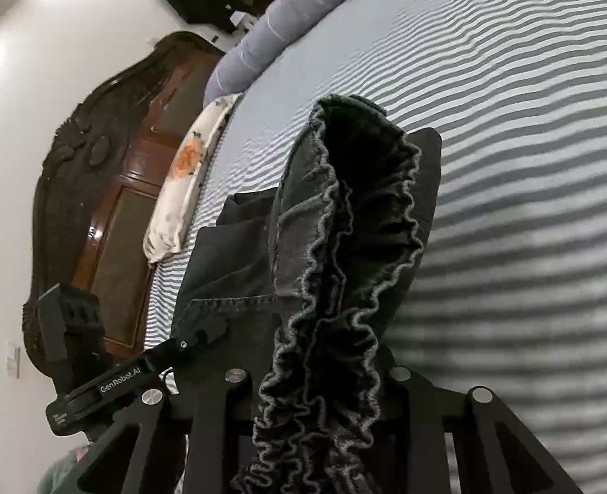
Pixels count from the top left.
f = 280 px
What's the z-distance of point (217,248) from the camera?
251 millimeters
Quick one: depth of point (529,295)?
122 millimeters
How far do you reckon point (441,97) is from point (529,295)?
202 millimeters
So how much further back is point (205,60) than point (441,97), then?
1195 millimeters
